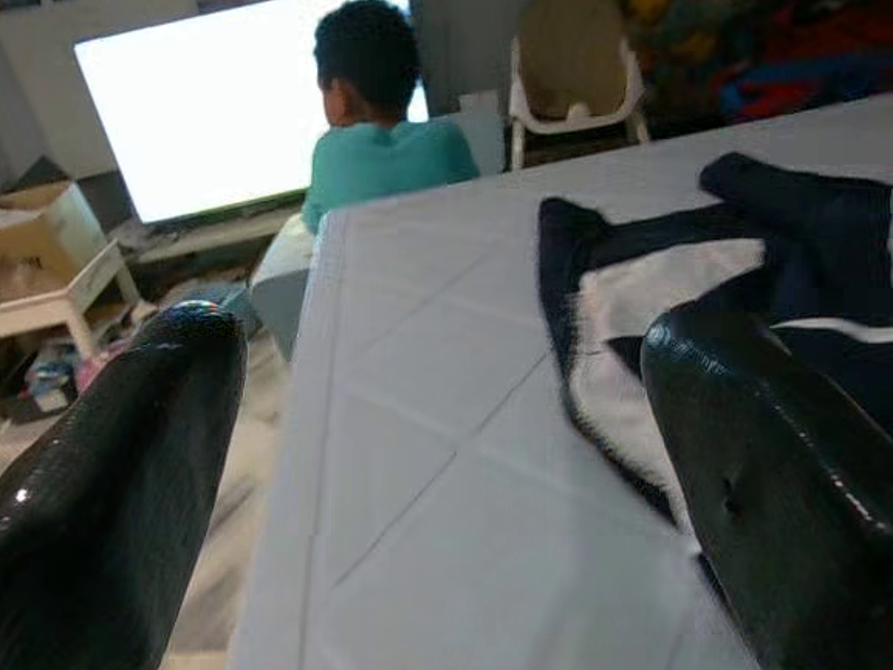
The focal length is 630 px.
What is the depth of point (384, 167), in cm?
101.1
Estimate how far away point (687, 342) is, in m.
0.090
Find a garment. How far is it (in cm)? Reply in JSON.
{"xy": [364, 161], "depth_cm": 101.9}
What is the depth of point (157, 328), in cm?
8.3
